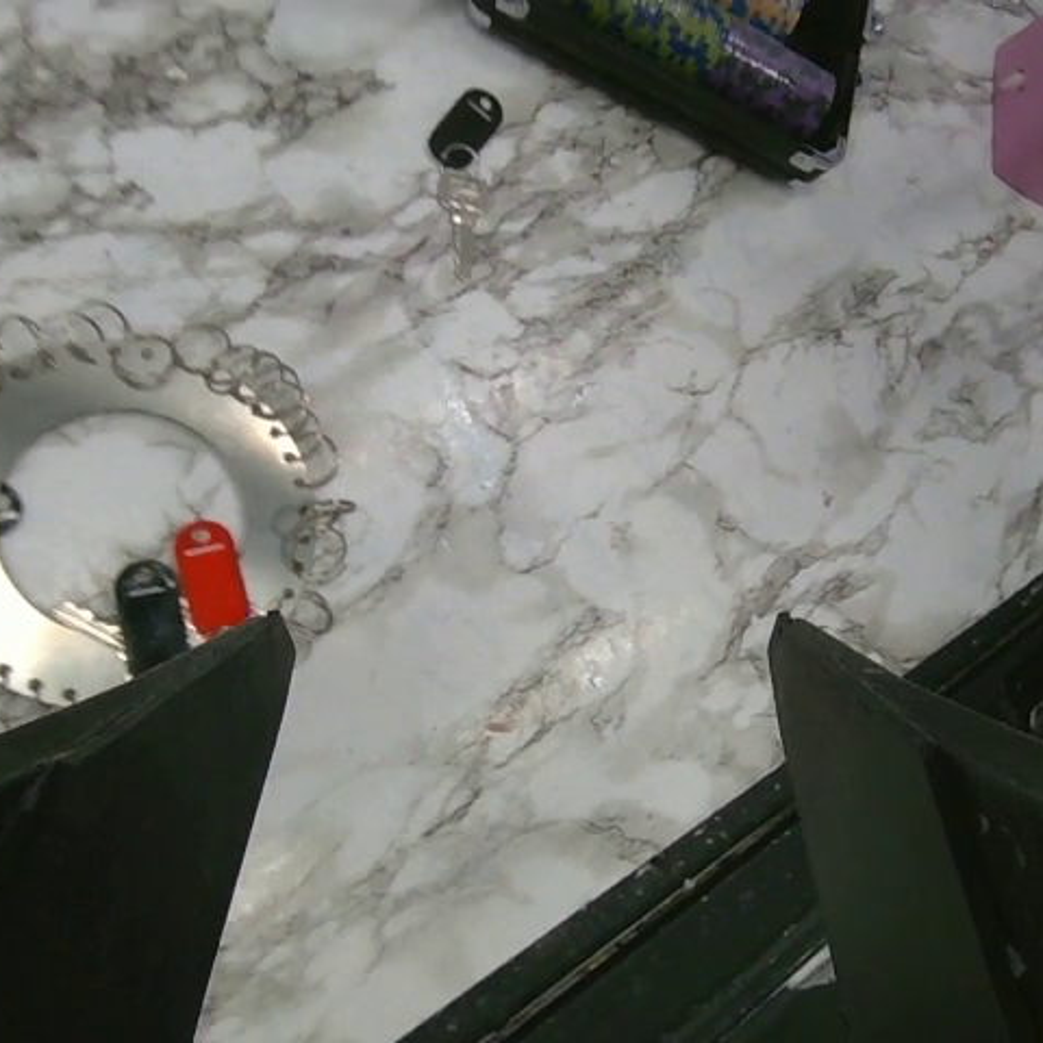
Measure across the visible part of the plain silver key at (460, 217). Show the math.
True size ≈ 5.2 cm
Edges: (460, 170), (460, 277)
Size in pixels = 277 − 170 = 107 px
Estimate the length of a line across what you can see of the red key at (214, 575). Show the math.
True size ≈ 2.2 cm
Edges: (181, 584), (240, 569)
Size in pixels = √((240 − 181)² + (584 − 569)²) = 61 px
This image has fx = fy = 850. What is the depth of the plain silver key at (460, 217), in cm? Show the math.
Depth = focal length × true size / size in pixels = 850 × 5.2 / 107 = 41.3 cm
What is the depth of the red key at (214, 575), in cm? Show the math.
Depth = focal length × true size / size in pixels = 850 × 2.2 / 61 = 30.7 cm
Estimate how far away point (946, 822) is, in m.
0.08
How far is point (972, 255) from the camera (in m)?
0.54
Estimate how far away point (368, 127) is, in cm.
38.0
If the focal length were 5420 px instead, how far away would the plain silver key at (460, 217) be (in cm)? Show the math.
Depth = focal length × true size / size in pixels = 5420 × 5.2 / 107 = 263.4 cm
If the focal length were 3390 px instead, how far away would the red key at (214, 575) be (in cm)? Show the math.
Depth = focal length × true size / size in pixels = 3390 × 2.2 / 61 = 122.3 cm
